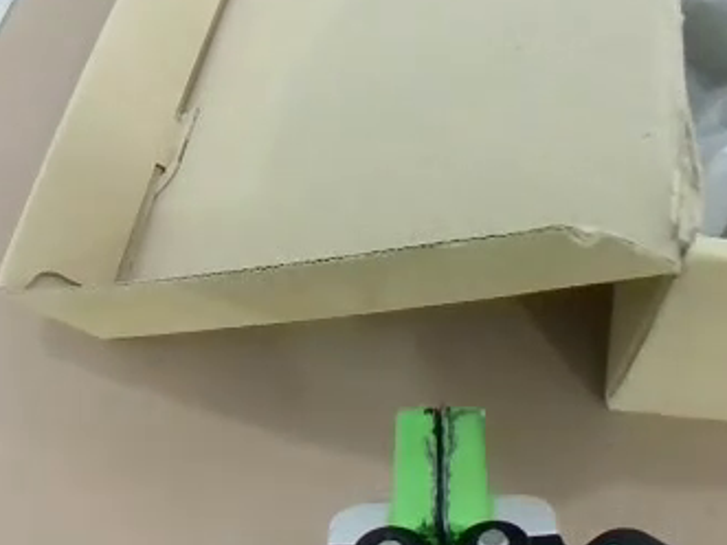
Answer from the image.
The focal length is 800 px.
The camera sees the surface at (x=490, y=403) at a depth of 255 millimeters.
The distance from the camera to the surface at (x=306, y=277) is 172 millimeters.
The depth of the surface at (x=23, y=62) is 354 millimeters.
